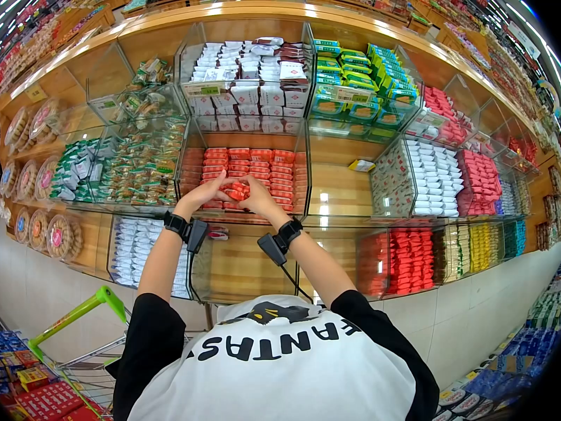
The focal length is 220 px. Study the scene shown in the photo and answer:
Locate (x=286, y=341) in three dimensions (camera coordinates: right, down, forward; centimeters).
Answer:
(1.1, 16.0, 23.0)

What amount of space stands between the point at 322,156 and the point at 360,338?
2.260 feet

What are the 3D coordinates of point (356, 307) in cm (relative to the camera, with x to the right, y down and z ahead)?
(11.6, 14.6, 28.9)

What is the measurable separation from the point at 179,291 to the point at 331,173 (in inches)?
25.21

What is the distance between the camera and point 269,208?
0.450 metres

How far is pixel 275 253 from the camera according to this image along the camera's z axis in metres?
0.425

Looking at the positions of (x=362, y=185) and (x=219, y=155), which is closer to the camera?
(x=219, y=155)

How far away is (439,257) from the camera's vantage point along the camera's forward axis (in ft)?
2.205

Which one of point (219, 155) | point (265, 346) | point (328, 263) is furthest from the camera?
point (219, 155)

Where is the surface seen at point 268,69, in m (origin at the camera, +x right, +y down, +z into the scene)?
(-0.022, -0.340, 0.442)

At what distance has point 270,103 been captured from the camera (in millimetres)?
463

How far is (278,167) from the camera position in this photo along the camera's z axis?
0.672 m

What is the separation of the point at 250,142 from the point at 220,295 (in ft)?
1.890

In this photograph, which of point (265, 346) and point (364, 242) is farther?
point (364, 242)

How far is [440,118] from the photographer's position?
442 mm

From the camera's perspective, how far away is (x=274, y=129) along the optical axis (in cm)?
55.3

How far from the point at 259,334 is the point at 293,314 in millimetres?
100

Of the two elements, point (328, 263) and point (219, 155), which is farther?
point (219, 155)

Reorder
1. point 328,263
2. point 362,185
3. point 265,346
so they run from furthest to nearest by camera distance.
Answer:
point 362,185 → point 328,263 → point 265,346

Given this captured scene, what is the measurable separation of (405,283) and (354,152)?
20.77 inches

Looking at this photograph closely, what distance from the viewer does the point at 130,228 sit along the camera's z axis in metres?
0.582

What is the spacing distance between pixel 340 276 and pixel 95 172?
74.6 cm

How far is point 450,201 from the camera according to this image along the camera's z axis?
507 mm
